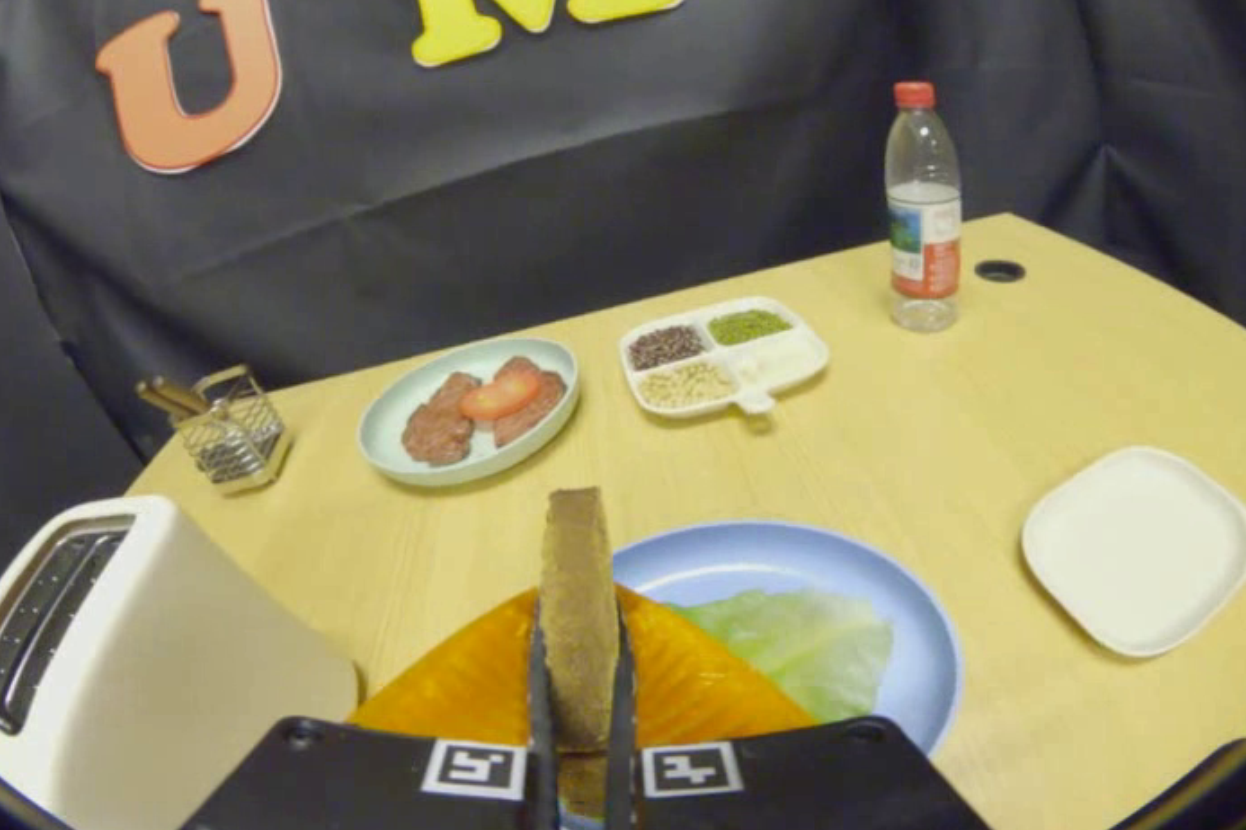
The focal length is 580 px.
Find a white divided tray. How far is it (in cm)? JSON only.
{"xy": [727, 358], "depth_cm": 46.0}
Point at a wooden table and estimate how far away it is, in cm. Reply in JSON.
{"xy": [1050, 362], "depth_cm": 34.8}
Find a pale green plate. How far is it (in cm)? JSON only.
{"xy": [466, 408], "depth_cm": 47.6}
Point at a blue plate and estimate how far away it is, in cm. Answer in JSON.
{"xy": [874, 581], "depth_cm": 22.2}
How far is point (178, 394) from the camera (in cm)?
39.7
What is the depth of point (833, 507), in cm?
30.0
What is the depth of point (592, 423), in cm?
44.6
